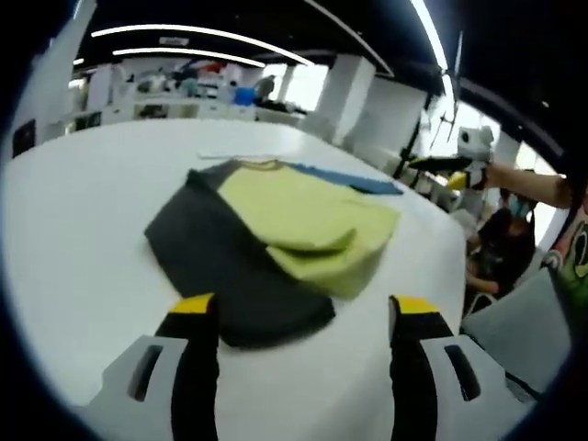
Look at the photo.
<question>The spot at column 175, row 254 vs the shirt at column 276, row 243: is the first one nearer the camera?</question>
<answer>yes</answer>
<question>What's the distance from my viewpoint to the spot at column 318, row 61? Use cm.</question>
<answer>around 418.6 cm</answer>
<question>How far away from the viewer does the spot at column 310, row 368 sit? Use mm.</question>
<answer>around 120 mm</answer>
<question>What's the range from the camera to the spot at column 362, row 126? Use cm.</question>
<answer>around 443.8 cm</answer>
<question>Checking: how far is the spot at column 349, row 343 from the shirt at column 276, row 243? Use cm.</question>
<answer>around 12.5 cm</answer>
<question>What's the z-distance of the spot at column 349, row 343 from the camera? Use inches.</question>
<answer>around 5.8 in</answer>
